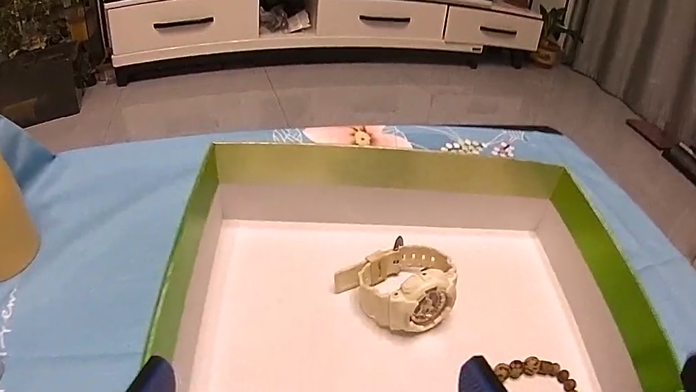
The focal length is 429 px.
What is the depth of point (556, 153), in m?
0.462
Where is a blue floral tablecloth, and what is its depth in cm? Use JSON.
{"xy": [93, 291], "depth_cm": 27.8}
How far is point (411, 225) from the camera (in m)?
0.338
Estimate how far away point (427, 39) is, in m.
1.735
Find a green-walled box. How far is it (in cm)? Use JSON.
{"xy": [610, 253], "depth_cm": 23.9}
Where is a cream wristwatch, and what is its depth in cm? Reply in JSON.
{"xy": [406, 291], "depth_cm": 24.7}
